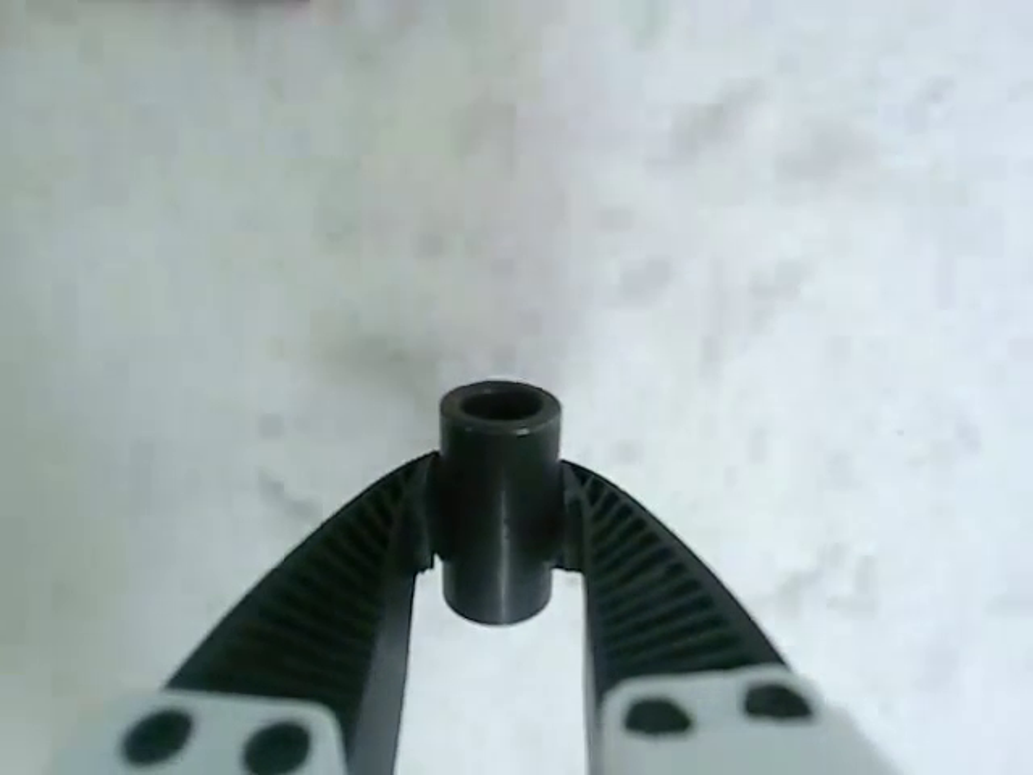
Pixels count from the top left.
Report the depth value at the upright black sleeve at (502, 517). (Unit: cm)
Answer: 12.1 centimeters
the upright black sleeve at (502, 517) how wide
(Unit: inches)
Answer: 0.9 inches
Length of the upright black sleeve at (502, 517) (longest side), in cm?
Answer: 4.3 centimeters
